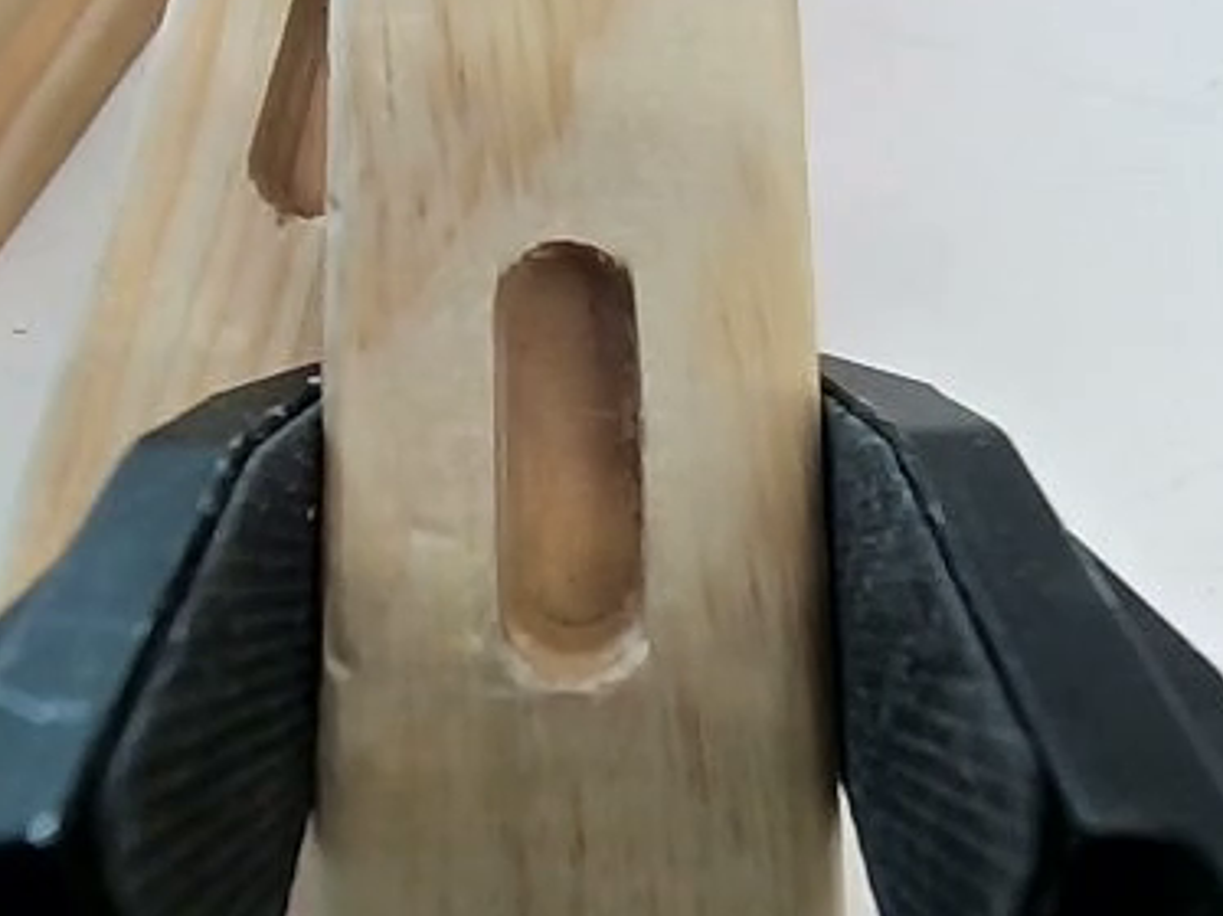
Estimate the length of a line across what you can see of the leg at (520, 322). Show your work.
Physical size ~ 4.1 cm
Edge pixels: (329, 330), (809, 312)
Size in the image = sqrt((809 - 329)**2 + (330 - 312)**2) = 480 px
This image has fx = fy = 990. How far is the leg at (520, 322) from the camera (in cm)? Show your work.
Depth = focal length * physical size / size in the image = 990 * 4.1 / 480 = 8.5 cm
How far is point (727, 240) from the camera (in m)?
0.085
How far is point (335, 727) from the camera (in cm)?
7.9
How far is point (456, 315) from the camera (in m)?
0.084
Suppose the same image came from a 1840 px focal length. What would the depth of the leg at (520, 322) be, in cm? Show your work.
Depth = focal length * physical size / size in the image = 1840 * 4.1 / 480 = 15.7 cm
